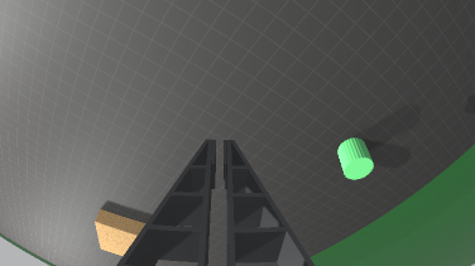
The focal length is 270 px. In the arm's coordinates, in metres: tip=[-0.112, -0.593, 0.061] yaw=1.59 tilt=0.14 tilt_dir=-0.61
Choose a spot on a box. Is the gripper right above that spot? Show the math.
Box: pixel (116, 231)
Where the gripper would land: (233, 62)
Error right in the picture ≈ -0.163 m
Error up in the picture ≈ -0.257 m
Picture right, in the arm's axes = (cos(yaw), sin(yaw)) = (cos(1.59), sin(1.59)) = (-0.019, 1.000)
Picture up, in the arm's axes = (-sin(yaw), cos(yaw)) = (-1.000, -0.019)
Move = error right × picture right + error up × picture up = -0.163 × (-0.019, 1.000) + (-0.257) × (-1.000, -0.019) = (0.260, -0.158) m
Goal = tip + move = (-0.112, -0.593) + (0.260, -0.158) = (0.148, -0.751) m
Distance to move = √(0.260² + (-0.158)²) = 0.304 m
Lined up (within 0.02 m)? 0.304 ≥ 0.02, so no
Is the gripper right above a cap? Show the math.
Cap: pixel (355, 159)
Where the gripper would land: (233, 62)
Error right in the picture ≈ 0.118 m
Error up in the picture ≈ -0.073 m
Picture right, in the arm's axes = (cos(yaw), sin(yaw)) = (cos(1.59), sin(1.59)) = (-0.019, 1.000)
Picture up, in the arm's axes = (-sin(yaw), cos(yaw)) = (-1.000, -0.019)
Move = error right × picture right + error up × picture up = 0.118 × (-0.019, 1.000) + (-0.073) × (-1.000, -0.019) = (0.071, 0.119) m
Goal = tip + move = (-0.112, -0.593) + (0.071, 0.119) = (-0.041, -0.474) m
Distance to move = √(0.071² + 0.119²) = 0.139 m
Lined up (within 0.02 m)? 0.139 ≥ 0.02, so no
